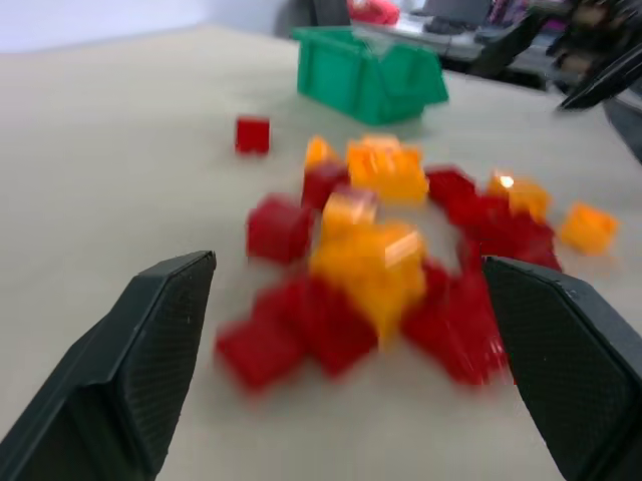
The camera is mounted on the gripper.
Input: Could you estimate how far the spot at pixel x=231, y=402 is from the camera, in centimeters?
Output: around 16 cm
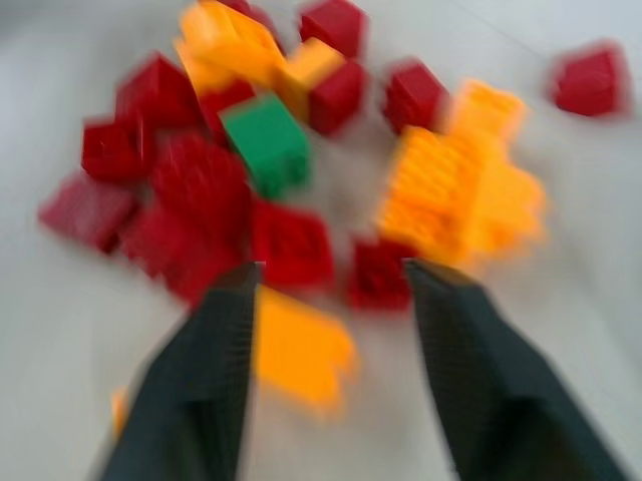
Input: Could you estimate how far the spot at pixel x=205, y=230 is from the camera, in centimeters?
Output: around 17 cm
